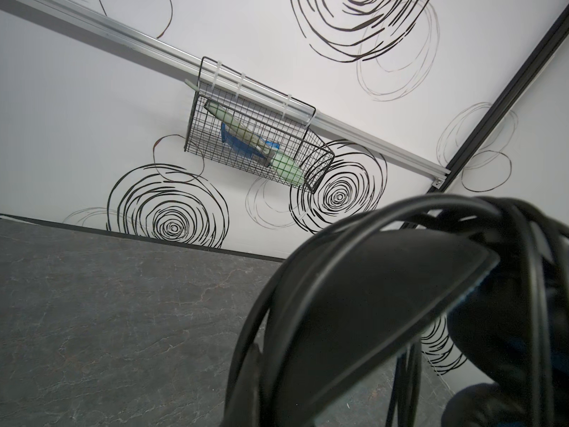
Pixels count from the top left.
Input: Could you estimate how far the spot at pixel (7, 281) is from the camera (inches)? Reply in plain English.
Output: I'd estimate 15.3 inches.
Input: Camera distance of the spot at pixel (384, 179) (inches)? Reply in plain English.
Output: The depth is 30.4 inches.
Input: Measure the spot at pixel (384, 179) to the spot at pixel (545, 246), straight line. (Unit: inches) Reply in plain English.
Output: I get 28.2 inches.
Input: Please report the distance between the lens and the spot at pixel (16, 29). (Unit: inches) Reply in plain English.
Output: Maybe 15.2 inches.
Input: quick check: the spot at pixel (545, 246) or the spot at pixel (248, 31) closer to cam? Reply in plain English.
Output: It's the spot at pixel (545, 246).
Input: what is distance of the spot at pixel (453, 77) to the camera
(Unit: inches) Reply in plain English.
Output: The spot at pixel (453, 77) sits about 25.4 inches away.
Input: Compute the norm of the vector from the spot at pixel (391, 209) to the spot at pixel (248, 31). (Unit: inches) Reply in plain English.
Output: Just about 20.6 inches.
